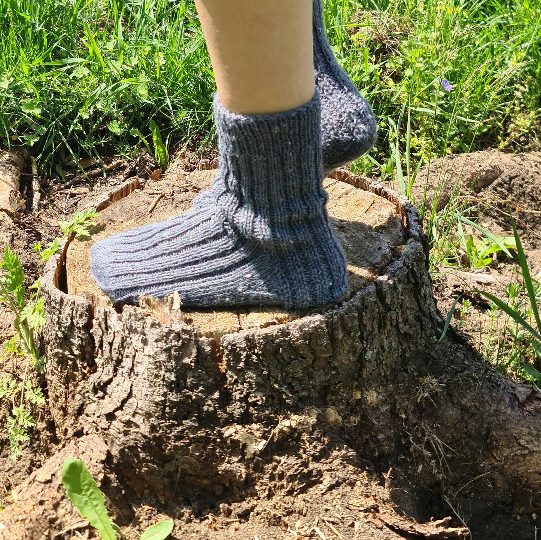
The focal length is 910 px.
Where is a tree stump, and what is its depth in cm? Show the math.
Pixel: (204, 352)
Endpoints: (53, 411), (424, 255)
Apparent size = sqrt((424 - 53)^2 + (411 - 255)^2) = 402 px
True size: about 37.2 cm
Distance from the camera = focal length * true size / apparent size = 910 * 37.2 / 402 = 84.2 cm
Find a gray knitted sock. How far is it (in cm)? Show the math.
Pixel: (239, 226)
Endpoints: (122, 301), (319, 174)
Apparent size = sqrt((319 - 122)^2 + (301 - 174)^2) = 234 px
True size: about 22.0 cm
Distance from the camera = focal length * true size / apparent size = 910 * 22.0 / 234 = 85.6 cm
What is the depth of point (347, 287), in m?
0.864
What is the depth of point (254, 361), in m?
0.814
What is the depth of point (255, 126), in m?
0.781
